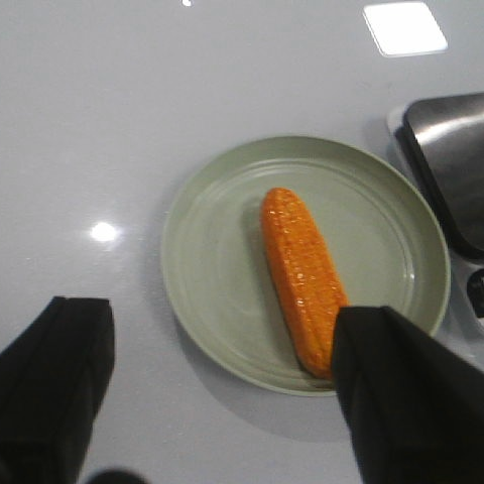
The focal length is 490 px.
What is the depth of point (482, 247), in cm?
33.9
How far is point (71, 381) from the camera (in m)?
0.084
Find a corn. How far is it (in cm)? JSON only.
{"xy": [309, 286], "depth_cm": 31.2}
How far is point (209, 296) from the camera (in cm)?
34.1
